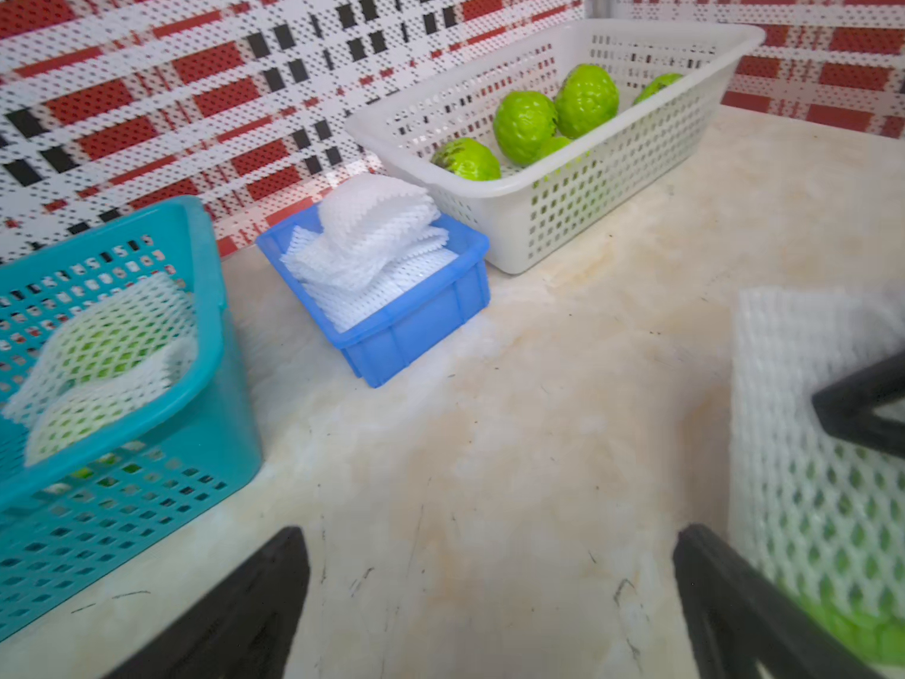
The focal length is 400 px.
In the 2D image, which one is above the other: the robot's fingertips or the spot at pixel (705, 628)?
the robot's fingertips

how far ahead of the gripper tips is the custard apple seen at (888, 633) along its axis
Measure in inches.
0.3 inches

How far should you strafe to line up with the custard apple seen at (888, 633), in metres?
right 0.123 metres

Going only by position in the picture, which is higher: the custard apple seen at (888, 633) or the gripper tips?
the gripper tips

